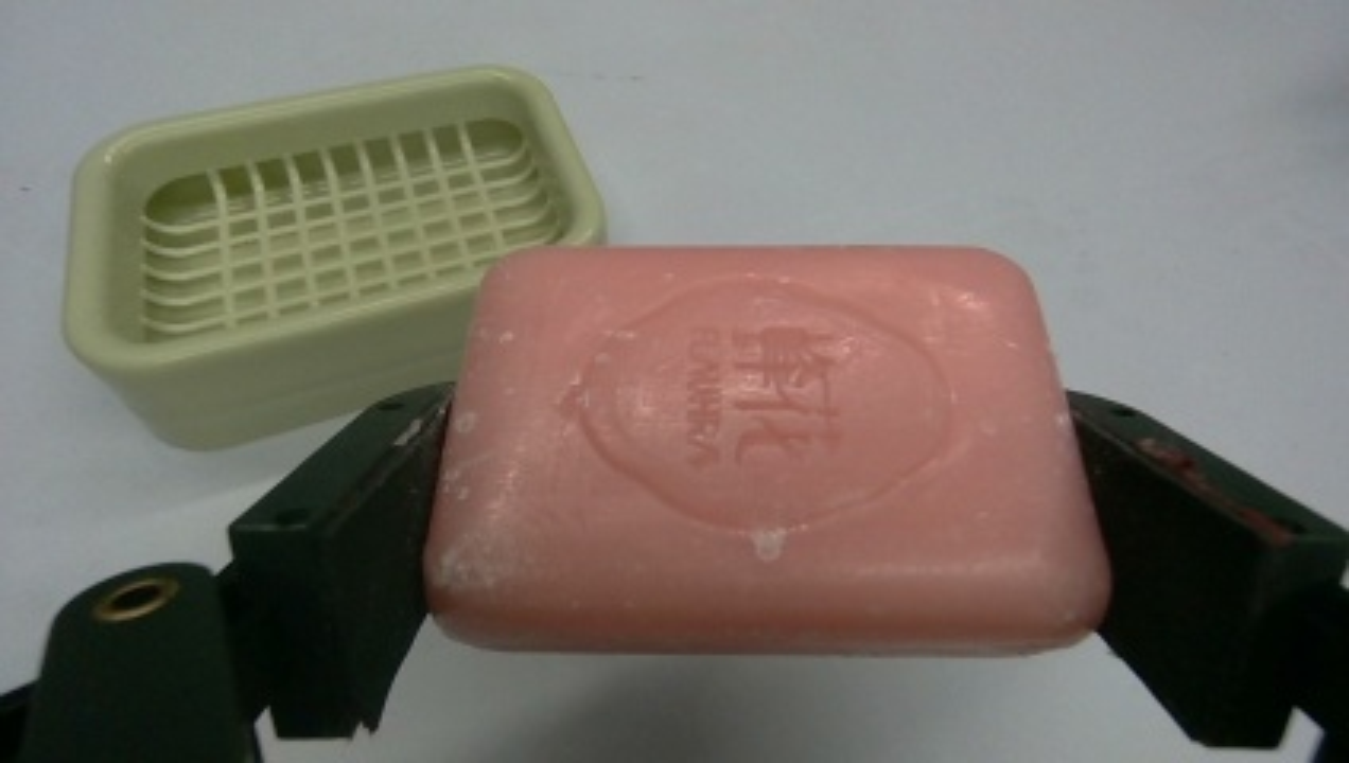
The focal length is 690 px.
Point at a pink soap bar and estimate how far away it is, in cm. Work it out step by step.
Location: (765, 465)
Opposite edges: (447, 451), (1076, 451)
Size in pixels = 1076 - 447 = 629 px
True size ≈ 7.1 cm
Distance from the camera = focal length * true size / size in pixels = 690 * 7.1 / 629 = 7.8 cm
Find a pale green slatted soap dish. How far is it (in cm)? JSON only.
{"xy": [294, 227], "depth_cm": 18.6}
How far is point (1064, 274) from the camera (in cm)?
22.0
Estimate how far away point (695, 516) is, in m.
0.072
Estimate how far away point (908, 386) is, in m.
0.079
